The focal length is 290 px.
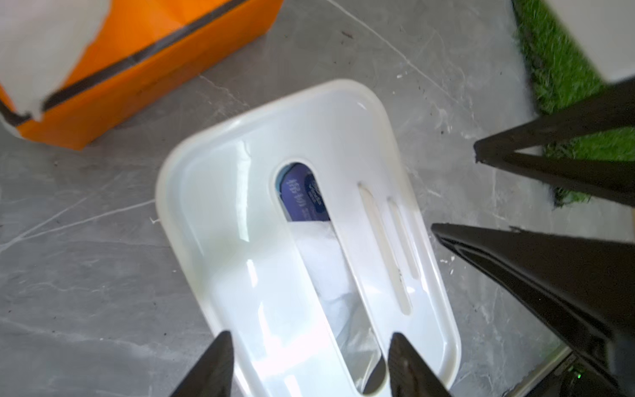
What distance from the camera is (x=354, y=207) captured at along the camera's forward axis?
157 millimetres

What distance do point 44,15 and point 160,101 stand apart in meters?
0.110

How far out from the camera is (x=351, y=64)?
0.839 ft

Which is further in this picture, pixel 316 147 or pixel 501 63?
pixel 501 63

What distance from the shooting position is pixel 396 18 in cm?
27.4

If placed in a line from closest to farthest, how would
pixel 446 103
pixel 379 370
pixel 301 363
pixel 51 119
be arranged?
1. pixel 51 119
2. pixel 301 363
3. pixel 379 370
4. pixel 446 103

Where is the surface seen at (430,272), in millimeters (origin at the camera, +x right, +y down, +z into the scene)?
(67, 41, 175)

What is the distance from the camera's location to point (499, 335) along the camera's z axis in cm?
34.3

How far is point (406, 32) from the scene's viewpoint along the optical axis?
0.915 ft

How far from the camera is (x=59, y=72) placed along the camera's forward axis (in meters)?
0.079

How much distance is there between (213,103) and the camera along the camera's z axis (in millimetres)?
211

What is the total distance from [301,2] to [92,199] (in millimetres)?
214

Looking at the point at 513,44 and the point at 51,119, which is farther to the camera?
the point at 513,44

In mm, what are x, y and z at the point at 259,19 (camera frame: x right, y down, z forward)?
(-39, -110, 182)

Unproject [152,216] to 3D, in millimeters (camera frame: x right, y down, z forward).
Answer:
(-117, 12, 197)

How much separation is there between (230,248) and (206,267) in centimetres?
1.3

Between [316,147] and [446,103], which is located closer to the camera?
[316,147]

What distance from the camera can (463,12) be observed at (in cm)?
30.8

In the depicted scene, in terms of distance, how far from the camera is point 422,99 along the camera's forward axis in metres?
0.289

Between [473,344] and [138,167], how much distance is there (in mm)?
367

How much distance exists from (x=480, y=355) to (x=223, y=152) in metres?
0.355

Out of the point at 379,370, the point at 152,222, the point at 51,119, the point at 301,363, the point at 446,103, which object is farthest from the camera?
the point at 446,103

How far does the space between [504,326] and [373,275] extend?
0.909 ft
